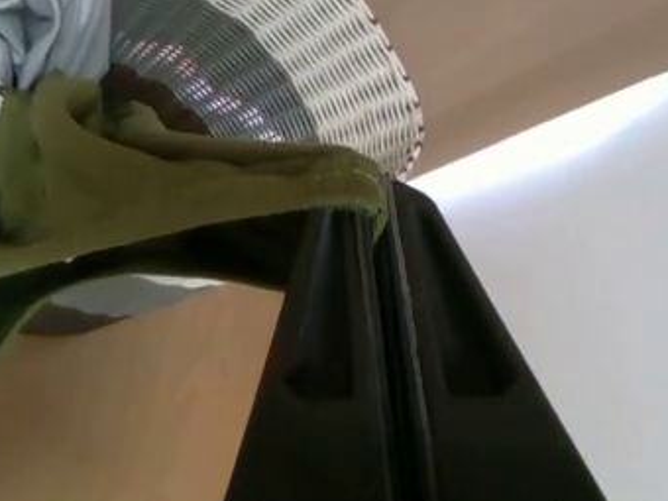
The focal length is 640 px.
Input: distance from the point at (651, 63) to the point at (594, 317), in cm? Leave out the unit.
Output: 38.7
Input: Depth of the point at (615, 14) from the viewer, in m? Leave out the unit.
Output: 0.915
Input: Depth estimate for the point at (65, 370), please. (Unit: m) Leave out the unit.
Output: 0.781
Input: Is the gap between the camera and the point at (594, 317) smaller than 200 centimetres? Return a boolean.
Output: True
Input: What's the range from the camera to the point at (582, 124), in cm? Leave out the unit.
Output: 102.3
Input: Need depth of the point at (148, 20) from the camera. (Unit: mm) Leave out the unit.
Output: 741
